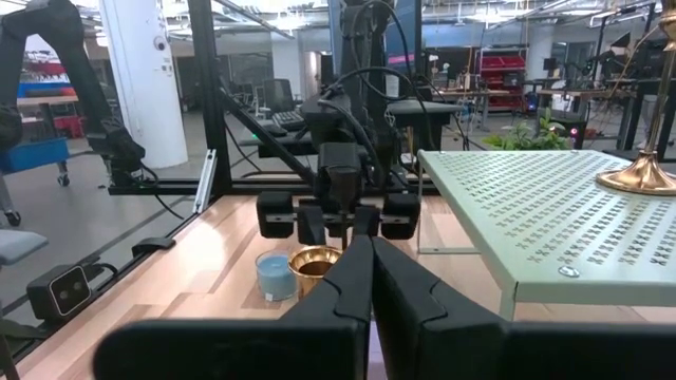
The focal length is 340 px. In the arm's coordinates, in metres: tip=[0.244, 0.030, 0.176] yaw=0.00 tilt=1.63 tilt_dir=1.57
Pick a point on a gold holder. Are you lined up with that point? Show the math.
Gold holder: at (641, 178)
Going straight down, the gripper lands at: (371, 355)
Gap right in the image ≈ 0.251 m
Gap up in the image ≈ 0.189 m
Image right, in the arm's axes = (cos(yaw), sin(yaw)) = (cos(0.00), sin(0.00)) = (1.000, 0.000)
Image up, in the arm's axes = (-sin(yaw), cos(yaw)) = (0.000, 1.000)
Move = gap right × image right + gap up × image up = 0.251 × (1.000, 0.000) + 0.189 × (0.000, 1.000) = (0.251, 0.189) m
Target = tip + move = (0.244, 0.030) + (0.251, 0.189) = (0.495, 0.219) m
Distance to move = √(0.251² + 0.189²) = 0.314 m
Lined up (within 0.02 m)? 0.314 ≥ 0.02, so no
